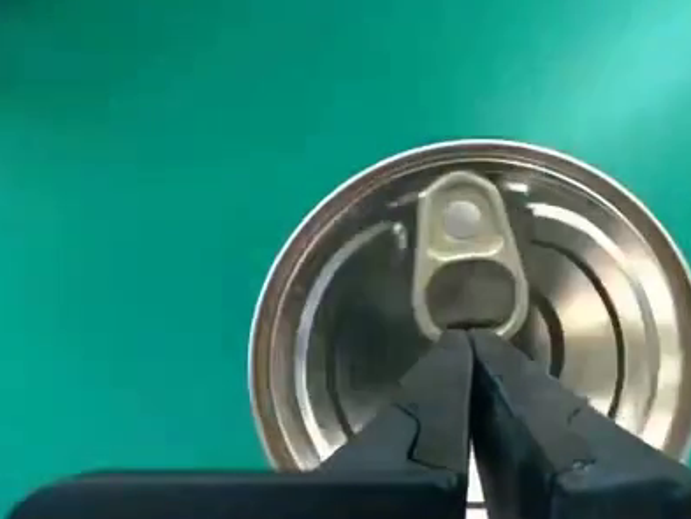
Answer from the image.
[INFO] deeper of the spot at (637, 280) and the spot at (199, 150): spot at (199, 150)
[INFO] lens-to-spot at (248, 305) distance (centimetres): 15
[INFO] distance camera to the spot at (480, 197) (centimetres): 13
